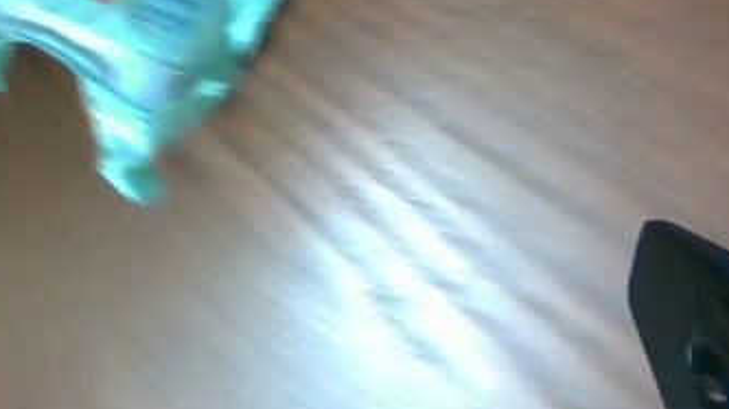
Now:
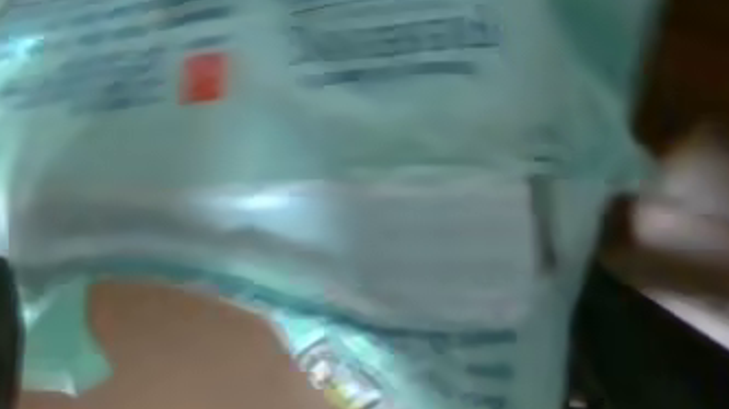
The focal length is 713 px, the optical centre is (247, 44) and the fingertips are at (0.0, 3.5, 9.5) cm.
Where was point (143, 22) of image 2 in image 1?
out of view
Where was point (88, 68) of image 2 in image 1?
out of view
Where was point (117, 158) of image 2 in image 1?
[58, 4]
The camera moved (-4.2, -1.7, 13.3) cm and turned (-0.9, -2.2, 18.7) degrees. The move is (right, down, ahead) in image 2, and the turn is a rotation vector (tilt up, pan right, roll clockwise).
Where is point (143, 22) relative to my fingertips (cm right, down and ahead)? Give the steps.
Same point in image 1: out of view, so can't triangulate
Estimated depth: about 9.2 cm
Right of the camera = (x - centre x) * depth / focal length = (143 - 247) * 9.2 / 713 = -1.3 cm
Down from the camera = (y - centre y) * depth / focal length = (22 - 44) * 9.2 / 713 = -0.3 cm
Offset = (right, down, depth) - fingertips = (-1.3, -0.3, 9.2) - (0.0, 3.5, 9.5) = (-1.3, -3.8, -0.3) cm
If I closed now, would that point be between the fingertips? no
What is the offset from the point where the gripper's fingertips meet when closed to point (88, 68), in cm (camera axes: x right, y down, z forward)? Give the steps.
Same point in image 1: out of view, so can't triangulate
Estimated depth: about 9.4 cm
Right of the camera = (x - centre x) * depth / focal length = (88 - 247) * 9.4 / 713 = -2.1 cm
Down from the camera = (y - centre y) * depth / focal length = (68 - 44) * 9.4 / 713 = 0.3 cm
Offset = (right, down, depth) - fingertips = (-2.1, 0.3, 9.4) - (0.0, 3.5, 9.5) = (-2.1, -3.2, -0.1) cm
If I closed now, would that point be between the fingertips? no
